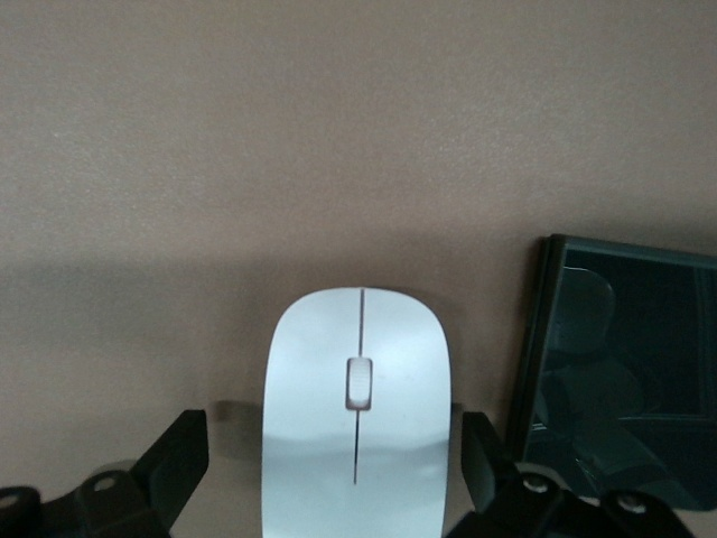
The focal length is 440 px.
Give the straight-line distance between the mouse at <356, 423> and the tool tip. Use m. roughly 0.043 m
